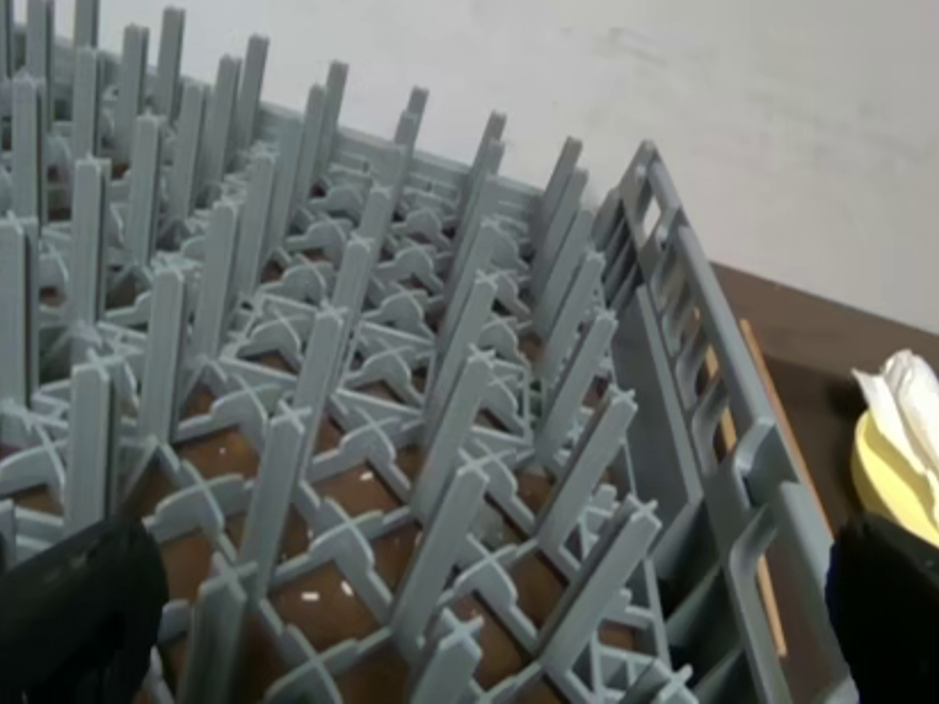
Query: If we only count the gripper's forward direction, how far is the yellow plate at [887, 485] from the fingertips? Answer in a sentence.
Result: Counting only the direction the gripper points, the yellow plate at [887, 485] is ahead of the jaw tips by 10.3 inches.
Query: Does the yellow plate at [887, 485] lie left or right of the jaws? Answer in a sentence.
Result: The yellow plate at [887, 485] is positioned to the gripper's right.
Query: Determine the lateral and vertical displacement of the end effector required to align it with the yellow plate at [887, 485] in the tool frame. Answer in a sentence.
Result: The in-plane displacement from the gripper axis to the yellow plate at [887, 485] amounts to 9.1 inches to the right and 8.4 inches down.
